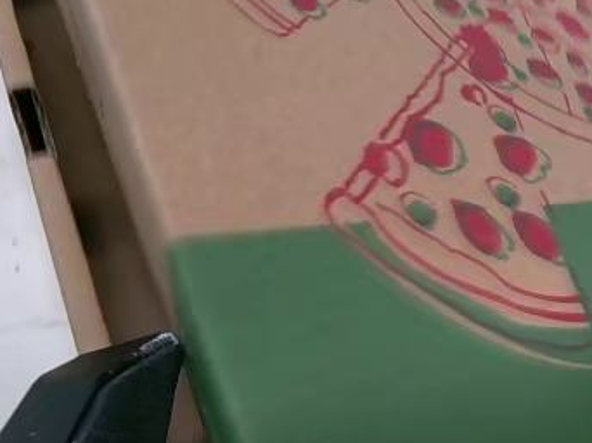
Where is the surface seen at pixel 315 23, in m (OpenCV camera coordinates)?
(0.004, -0.037, 0.131)

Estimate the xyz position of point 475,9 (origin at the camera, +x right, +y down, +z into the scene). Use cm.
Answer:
(4.2, -4.9, 15.9)

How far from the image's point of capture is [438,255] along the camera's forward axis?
0.344ft

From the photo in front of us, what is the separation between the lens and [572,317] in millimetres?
106

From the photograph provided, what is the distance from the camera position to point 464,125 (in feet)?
0.421

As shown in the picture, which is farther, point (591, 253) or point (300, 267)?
point (591, 253)

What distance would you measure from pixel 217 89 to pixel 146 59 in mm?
11

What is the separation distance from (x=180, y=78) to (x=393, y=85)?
40 mm

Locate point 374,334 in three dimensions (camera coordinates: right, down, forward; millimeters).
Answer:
(11, 16, 92)

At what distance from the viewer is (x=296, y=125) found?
112 mm

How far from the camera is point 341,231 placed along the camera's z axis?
101 millimetres

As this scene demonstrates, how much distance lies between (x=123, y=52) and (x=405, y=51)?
2.20 inches

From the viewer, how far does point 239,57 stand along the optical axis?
0.118 metres

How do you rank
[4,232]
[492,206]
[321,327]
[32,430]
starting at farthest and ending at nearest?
[4,232]
[492,206]
[321,327]
[32,430]

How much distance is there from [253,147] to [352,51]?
0.036 m

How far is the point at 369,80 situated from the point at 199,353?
0.210 feet

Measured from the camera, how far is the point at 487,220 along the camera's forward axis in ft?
0.372

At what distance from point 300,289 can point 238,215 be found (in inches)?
0.55

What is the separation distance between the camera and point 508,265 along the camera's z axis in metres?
0.108

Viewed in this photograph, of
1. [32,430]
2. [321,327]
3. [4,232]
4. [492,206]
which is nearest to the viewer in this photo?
[32,430]

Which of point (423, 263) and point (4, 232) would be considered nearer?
point (423, 263)

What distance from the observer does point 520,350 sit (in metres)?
0.098
